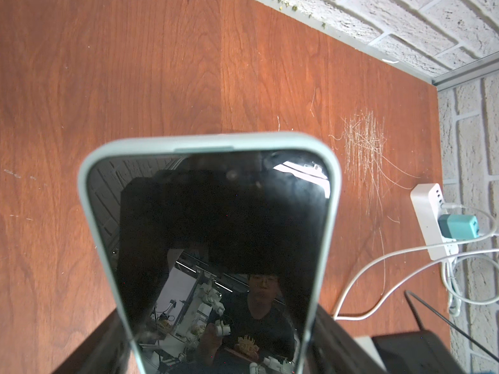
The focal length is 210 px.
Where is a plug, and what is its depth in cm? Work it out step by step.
Pixel: (458, 227)
Opposite edges: (457, 239), (458, 214)
Size in pixels = sqrt((458 - 457)^2 + (239 - 214)^2) = 25 px
True size ≈ 4.7 cm
Distance from the camera = focal length * true size / size in pixels = 210 * 4.7 / 25 = 39.5 cm
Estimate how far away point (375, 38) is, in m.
0.428
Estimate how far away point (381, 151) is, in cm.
41.8
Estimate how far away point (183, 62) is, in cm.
26.4
